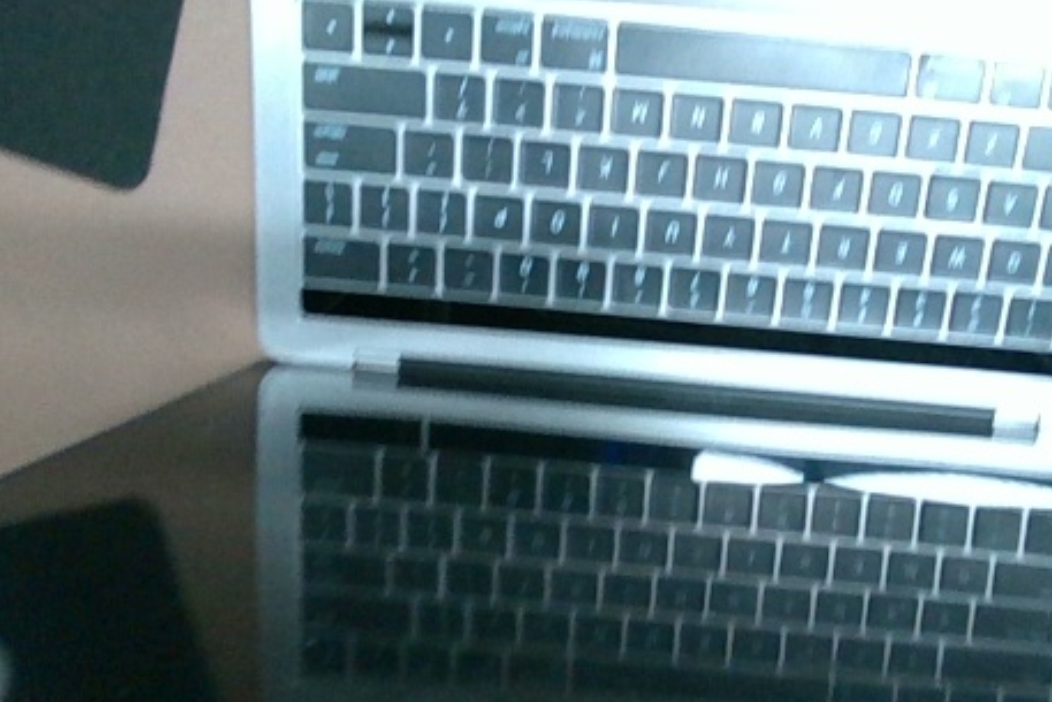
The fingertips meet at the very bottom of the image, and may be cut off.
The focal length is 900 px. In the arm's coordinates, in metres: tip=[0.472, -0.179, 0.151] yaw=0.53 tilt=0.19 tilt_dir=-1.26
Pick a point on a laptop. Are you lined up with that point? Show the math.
Laptop: at (774, 104)
Spot straight below the gripper: (603, 415)
Gap right in the picture ~ 0.056 m
Gap up in the picture ~ 0.103 m
Picture right, in the arm's axes = (cos(yaw), sin(yaw)) = (cos(0.53), sin(0.53)) = (0.863, 0.506)
Picture up, in the arm's axes = (-sin(yaw), cos(yaw)) = (-0.506, 0.863)
Move = gap right * picture right + gap up * picture up = 0.056 * (0.863, 0.506) + 0.103 * (-0.506, 0.863) = (-0.004, 0.117) m
Target = tip + move = (0.472, -0.179) + (-0.004, 0.117) = (0.468, -0.062) m
Length of the move = sqrt((-0.004)**2 + 0.117**2) = 0.117 m
Lined up (within 0.02 m)? 0.117 >= 0.02, so no
